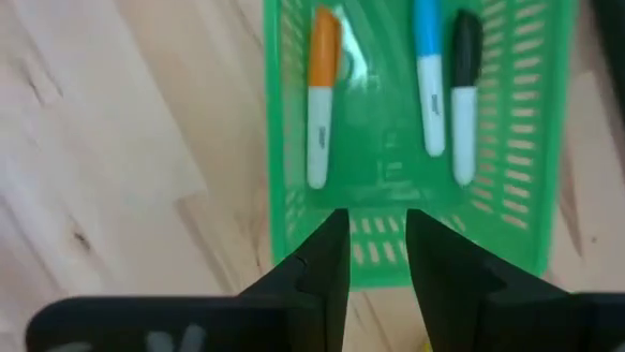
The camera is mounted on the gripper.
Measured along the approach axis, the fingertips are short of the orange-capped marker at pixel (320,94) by 7 centimeters.
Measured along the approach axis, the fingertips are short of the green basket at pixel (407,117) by 9 centimeters.
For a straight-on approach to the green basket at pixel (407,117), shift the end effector 2 centimeters right and 1 centimeter up.
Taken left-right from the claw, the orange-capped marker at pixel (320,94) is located 2 centimeters left.
